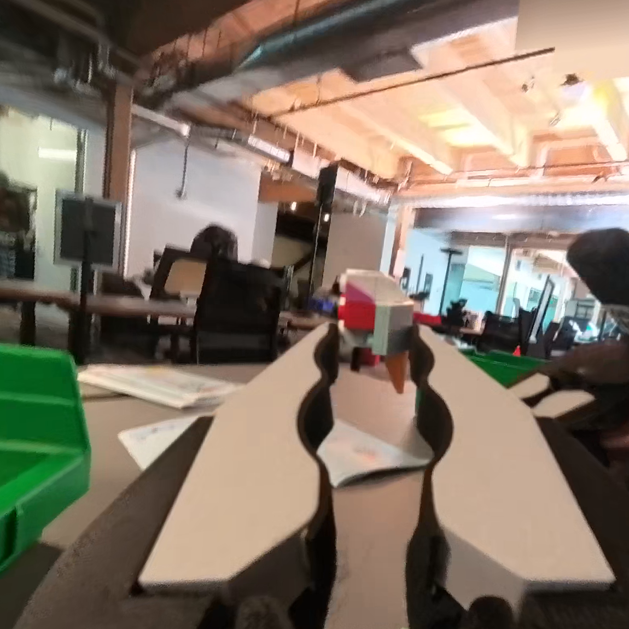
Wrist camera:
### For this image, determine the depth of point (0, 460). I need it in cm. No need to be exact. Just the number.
25

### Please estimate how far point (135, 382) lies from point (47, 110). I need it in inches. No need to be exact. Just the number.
245

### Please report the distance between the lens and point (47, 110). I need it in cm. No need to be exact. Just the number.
577

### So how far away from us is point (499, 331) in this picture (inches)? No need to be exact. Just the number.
179

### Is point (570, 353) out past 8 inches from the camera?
yes

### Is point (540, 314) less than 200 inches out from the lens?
yes

